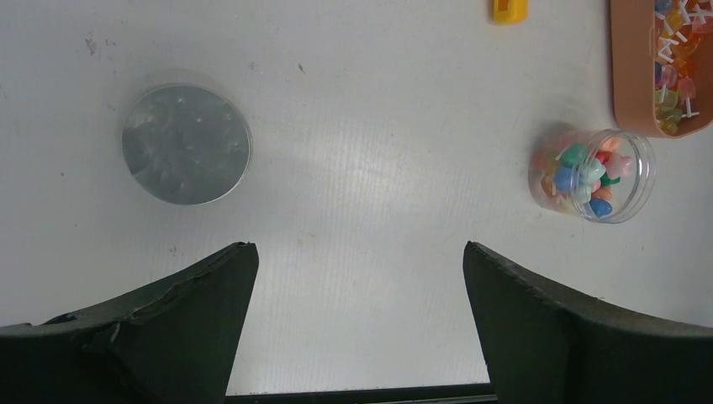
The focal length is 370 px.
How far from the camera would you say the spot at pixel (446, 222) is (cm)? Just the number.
33.8
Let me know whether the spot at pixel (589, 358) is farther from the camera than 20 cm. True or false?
false
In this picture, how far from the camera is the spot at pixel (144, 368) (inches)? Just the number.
2.9
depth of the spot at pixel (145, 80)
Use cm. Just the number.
24.5
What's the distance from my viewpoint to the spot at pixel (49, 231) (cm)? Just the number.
24.4
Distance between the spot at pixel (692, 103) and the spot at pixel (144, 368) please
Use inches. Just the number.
20.1
